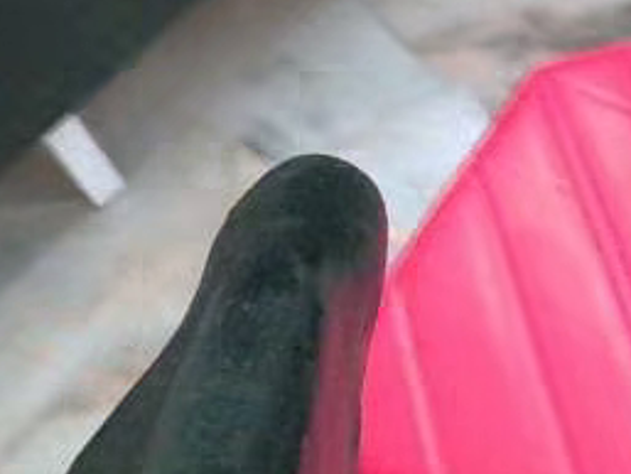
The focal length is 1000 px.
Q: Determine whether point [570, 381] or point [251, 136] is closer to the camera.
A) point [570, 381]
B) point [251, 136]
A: A) point [570, 381]
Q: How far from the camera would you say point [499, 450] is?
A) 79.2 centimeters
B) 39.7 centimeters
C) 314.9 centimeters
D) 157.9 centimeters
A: B) 39.7 centimeters
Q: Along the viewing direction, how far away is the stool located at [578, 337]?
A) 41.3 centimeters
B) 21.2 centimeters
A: A) 41.3 centimeters
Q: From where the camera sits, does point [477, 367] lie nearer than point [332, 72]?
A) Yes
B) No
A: A) Yes
